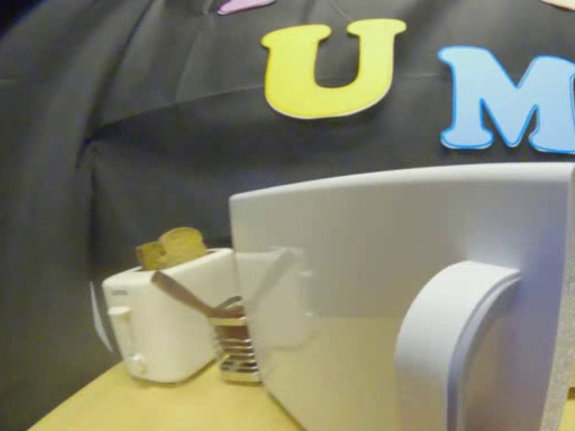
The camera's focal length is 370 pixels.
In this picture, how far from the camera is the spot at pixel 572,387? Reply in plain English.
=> It's about 27 cm away.
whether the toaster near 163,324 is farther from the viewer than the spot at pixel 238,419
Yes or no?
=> Yes.
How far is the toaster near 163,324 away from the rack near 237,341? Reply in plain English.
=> Approximately 12 cm.
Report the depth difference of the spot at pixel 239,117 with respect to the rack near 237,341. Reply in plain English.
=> About 43 cm further away.
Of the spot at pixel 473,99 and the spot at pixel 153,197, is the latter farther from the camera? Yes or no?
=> Yes.
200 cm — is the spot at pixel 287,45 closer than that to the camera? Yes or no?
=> Yes.
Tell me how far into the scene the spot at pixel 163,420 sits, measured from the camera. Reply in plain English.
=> Roughly 36 cm.
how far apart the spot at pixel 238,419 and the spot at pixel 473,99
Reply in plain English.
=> Best guess: 85 cm.
